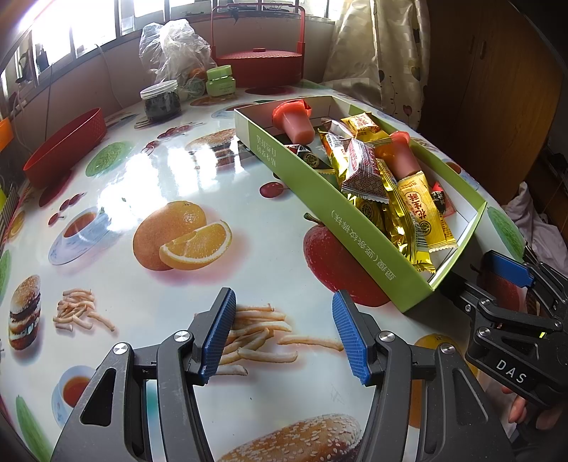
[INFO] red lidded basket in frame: Yes
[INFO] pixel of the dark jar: <160, 100>
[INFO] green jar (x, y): <221, 82>
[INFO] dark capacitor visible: No
